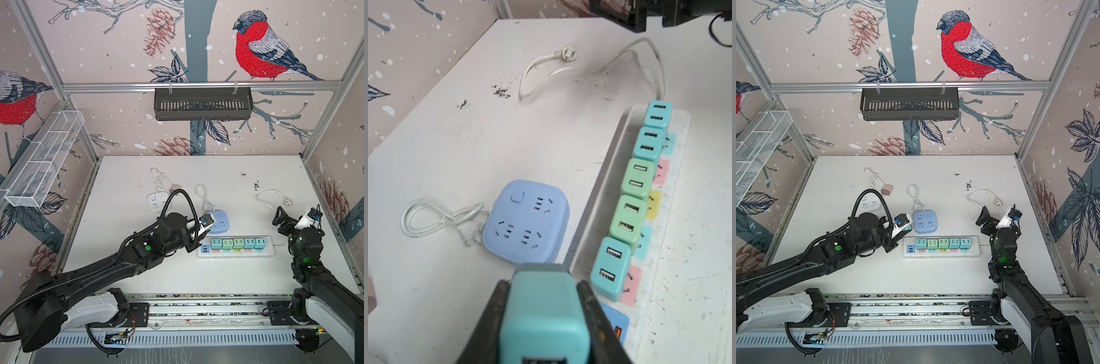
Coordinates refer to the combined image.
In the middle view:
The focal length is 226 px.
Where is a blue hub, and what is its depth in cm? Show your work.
Location: (528, 223)
Endpoints: (491, 211), (564, 235)
Apparent size = sqrt((564 - 491)^2 + (235 - 211)^2) = 77 px
Actual size: about 10.1 cm
Distance from the camera = focal length * actual size / apparent size = 226 * 10.1 / 77 = 29.6 cm
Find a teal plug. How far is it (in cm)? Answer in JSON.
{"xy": [546, 317], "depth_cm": 6.4}
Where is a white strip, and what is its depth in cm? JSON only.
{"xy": [606, 181], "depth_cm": 28.3}
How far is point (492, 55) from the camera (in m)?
0.596
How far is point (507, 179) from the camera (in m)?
0.364
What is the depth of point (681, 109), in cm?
31.5
